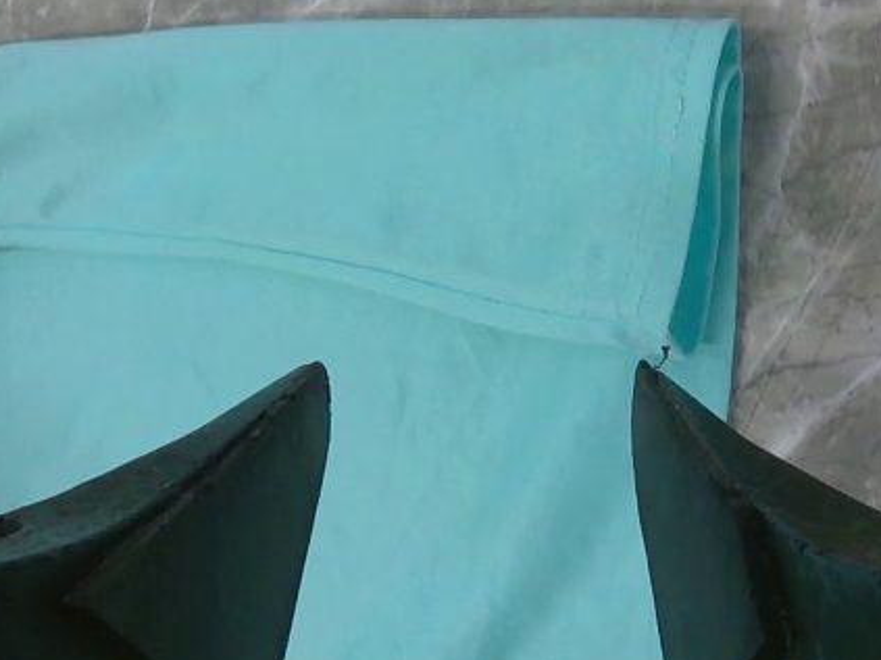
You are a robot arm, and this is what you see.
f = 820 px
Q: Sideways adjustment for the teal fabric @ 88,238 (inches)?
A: Left by 6.0 inches
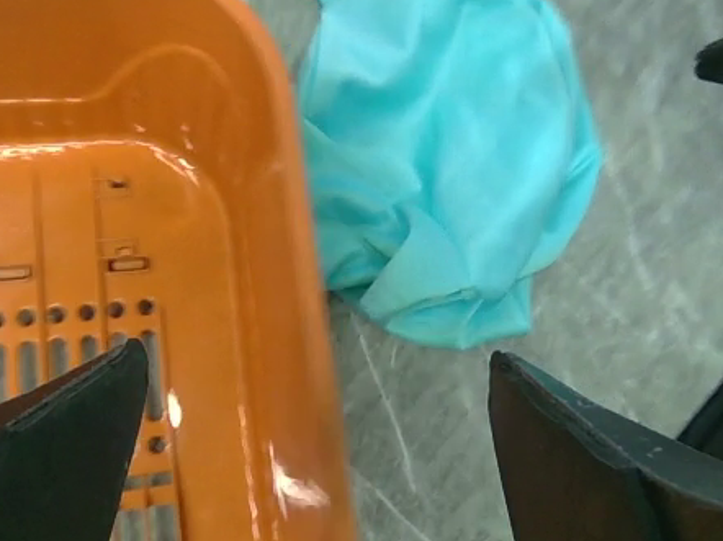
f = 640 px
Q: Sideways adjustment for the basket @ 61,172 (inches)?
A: Left by 6.2 inches
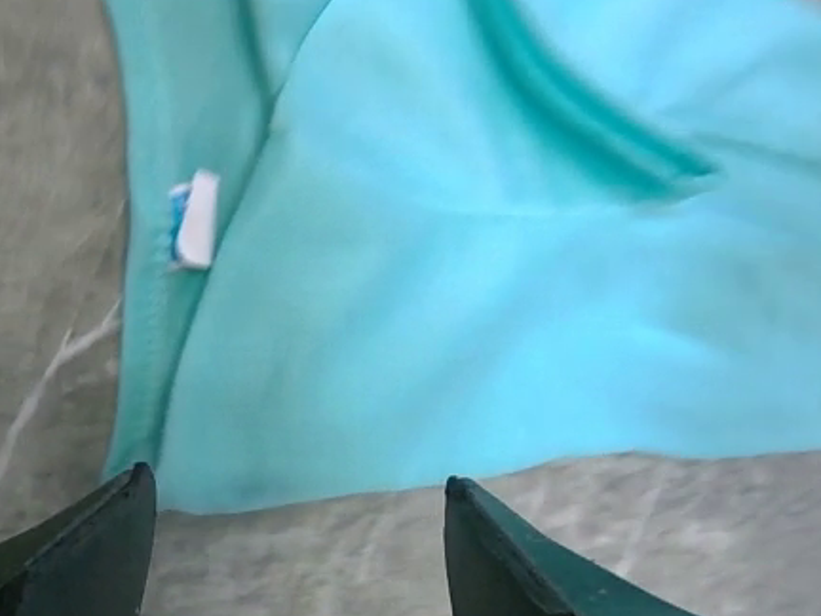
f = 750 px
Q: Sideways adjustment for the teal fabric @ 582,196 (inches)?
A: Right by 4.1 inches
